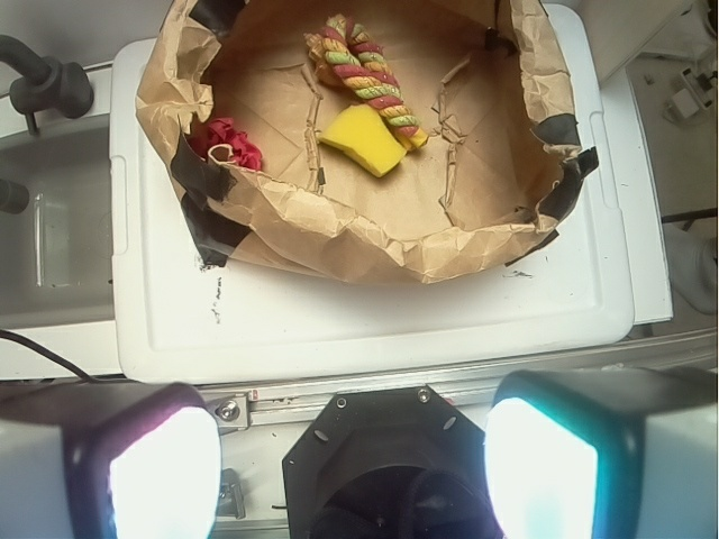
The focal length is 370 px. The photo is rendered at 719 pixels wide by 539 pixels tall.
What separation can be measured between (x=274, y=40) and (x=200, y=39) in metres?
0.112

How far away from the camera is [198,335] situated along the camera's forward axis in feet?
0.974

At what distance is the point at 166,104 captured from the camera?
0.199m

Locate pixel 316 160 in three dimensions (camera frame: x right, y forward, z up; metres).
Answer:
(-0.020, 0.298, 0.093)

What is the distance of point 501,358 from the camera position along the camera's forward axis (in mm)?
294

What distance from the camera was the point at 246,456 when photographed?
29.5cm

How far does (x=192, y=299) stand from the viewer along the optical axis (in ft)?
0.981

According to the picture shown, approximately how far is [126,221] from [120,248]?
0.023 metres

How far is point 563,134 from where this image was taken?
195mm

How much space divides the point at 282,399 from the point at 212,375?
5.9cm

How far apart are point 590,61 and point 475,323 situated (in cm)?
25.7

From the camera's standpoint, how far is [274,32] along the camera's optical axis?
0.295 m

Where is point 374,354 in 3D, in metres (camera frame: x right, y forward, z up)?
(0.026, 0.293, -0.063)

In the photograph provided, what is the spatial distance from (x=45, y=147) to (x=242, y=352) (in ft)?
0.884

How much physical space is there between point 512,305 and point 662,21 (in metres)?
0.230

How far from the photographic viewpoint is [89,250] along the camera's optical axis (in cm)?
31.6

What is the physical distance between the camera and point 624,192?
11.92 inches

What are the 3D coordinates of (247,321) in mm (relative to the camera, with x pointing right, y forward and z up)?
(-75, 296, -37)
